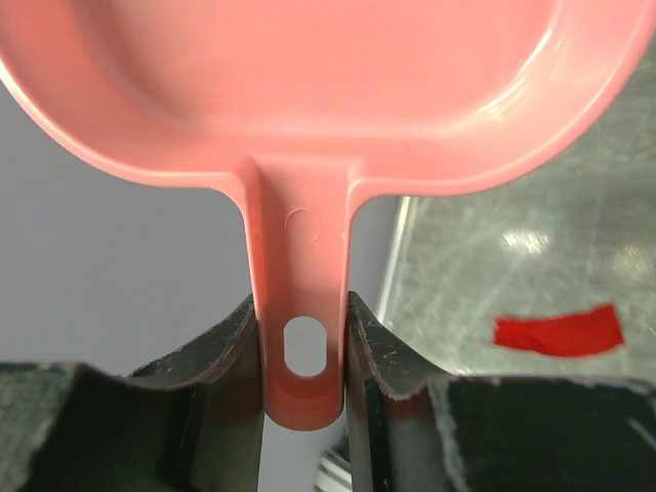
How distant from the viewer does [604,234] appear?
380 mm

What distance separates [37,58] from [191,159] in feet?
0.133

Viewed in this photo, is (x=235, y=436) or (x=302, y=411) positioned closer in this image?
(x=235, y=436)

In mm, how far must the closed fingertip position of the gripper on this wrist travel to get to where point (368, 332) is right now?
53

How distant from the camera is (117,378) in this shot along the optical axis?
0.134ft

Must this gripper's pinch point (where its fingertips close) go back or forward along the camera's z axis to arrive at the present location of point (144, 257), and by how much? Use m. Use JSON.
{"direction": "forward", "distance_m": 0.129}

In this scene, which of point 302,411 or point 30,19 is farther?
point 302,411

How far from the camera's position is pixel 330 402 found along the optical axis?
4.87 inches

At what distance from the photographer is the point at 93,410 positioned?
0.132 ft

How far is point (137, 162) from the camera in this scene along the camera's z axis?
9.7 cm

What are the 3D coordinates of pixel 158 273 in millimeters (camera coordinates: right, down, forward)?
(-122, 18, 289)

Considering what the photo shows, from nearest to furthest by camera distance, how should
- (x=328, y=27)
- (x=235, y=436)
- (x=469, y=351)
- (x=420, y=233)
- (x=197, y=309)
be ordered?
(x=235, y=436) < (x=328, y=27) < (x=197, y=309) < (x=469, y=351) < (x=420, y=233)

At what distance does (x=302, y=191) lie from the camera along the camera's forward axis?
10.1 cm

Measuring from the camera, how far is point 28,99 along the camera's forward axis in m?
0.088

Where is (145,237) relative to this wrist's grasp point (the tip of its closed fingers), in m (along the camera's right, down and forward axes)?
(-0.119, -0.025, 0.127)

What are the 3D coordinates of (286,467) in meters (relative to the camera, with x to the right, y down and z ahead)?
(-0.047, 0.258, 0.469)

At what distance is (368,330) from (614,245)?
37.9cm

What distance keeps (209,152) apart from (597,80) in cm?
9.1

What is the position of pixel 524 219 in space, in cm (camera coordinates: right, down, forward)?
(20.9, -3.0, 42.2)

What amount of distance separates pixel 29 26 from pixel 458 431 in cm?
11.9

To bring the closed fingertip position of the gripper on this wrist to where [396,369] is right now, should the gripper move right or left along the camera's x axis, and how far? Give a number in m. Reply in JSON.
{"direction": "right", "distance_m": 0.019}

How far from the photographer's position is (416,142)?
0.110m

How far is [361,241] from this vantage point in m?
0.485

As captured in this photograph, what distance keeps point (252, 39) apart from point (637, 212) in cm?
40.3

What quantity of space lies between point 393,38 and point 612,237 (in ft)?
1.225

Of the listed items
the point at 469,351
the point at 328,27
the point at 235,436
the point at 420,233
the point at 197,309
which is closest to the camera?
the point at 235,436
